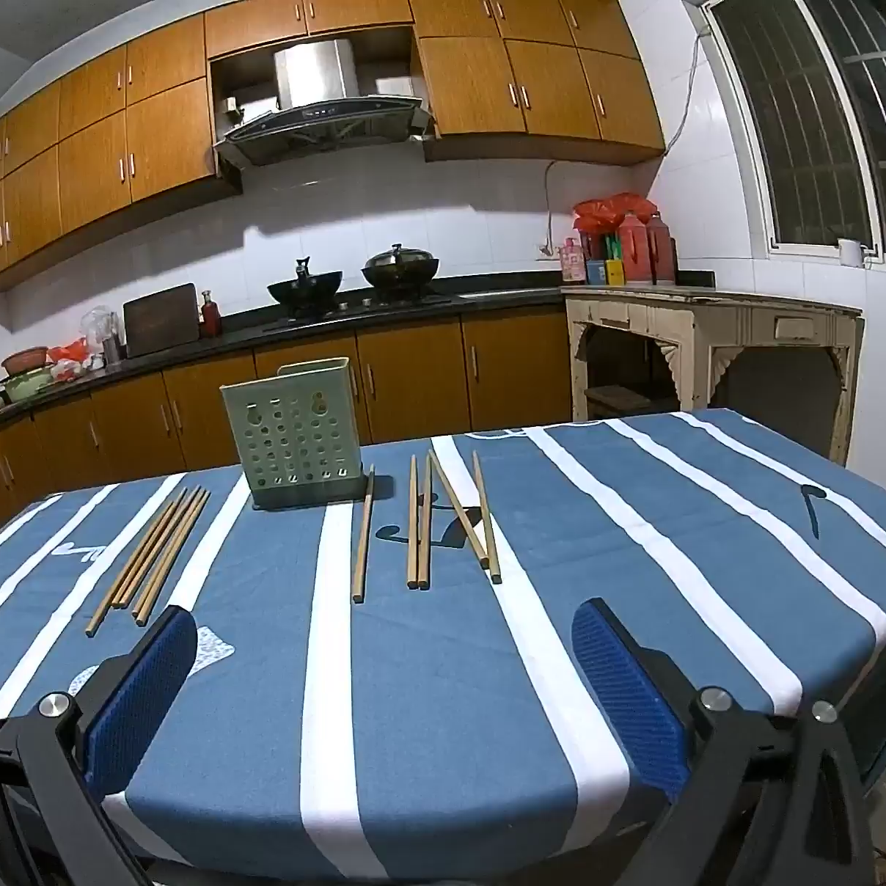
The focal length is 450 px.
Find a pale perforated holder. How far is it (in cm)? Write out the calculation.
Pixel: (295, 428)
Opposite edges: (236, 444), (356, 426)
Size in pixels = sqrt((356 - 236)^2 + (444 - 426)^2) = 121 px
Physical size: about 12.9 cm
Distance from the camera = focal length * physical size / size in pixels = 450 * 12.9 / 121 = 48.0 cm
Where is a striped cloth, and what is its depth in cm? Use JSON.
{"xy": [433, 733], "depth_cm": 20.7}
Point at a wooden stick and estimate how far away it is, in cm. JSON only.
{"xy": [364, 537], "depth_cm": 39.1}
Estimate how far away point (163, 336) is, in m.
1.959
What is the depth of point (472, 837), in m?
0.159
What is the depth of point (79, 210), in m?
1.428
